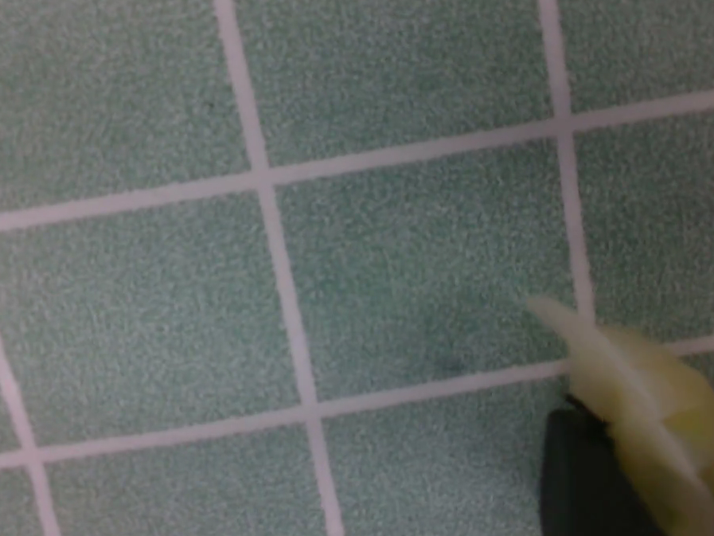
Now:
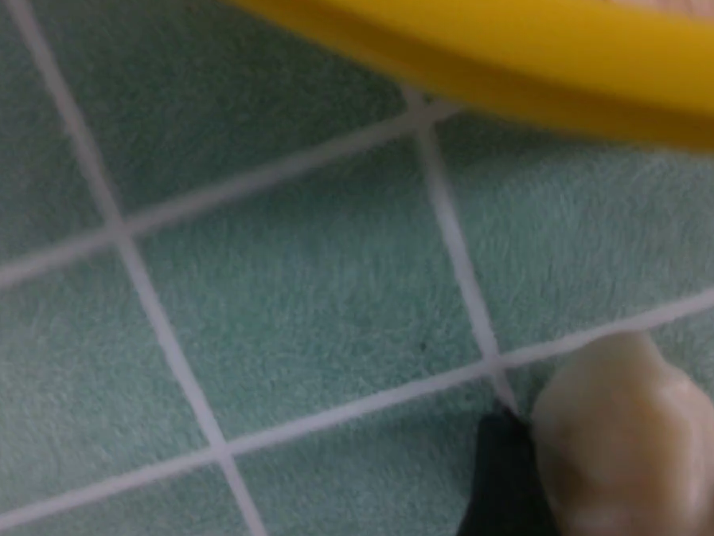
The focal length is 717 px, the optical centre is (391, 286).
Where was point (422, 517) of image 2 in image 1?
out of view
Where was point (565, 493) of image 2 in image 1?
moved
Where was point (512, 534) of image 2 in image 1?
on the gripper
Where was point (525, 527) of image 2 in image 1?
on the gripper
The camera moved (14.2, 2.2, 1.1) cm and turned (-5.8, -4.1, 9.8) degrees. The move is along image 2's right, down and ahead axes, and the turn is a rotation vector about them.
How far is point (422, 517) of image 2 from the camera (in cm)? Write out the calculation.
In image 1: out of view, so can't triangulate
Depth ≈ 12.9 cm
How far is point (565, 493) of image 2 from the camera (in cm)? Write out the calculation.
In image 1: it moved, so can't triangulate
Depth ≈ 11.1 cm
